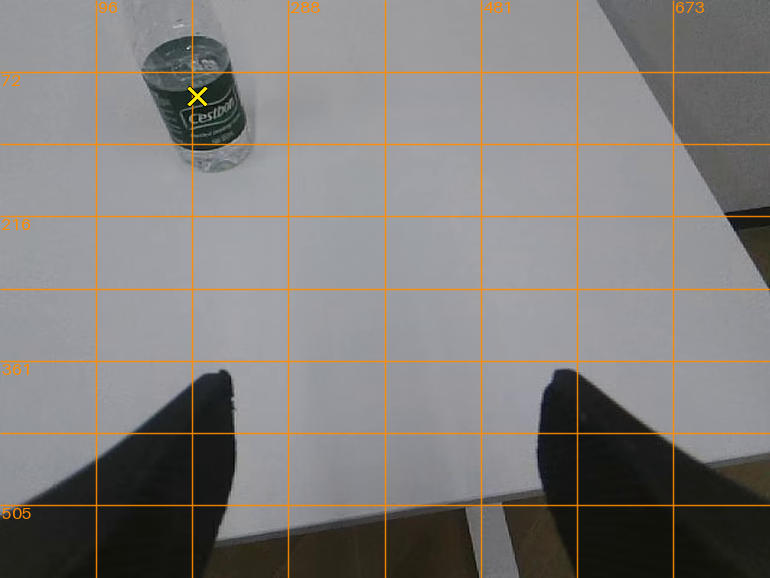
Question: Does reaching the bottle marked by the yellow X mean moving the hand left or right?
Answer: left

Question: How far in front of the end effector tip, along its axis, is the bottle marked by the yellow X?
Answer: ~30.4cm

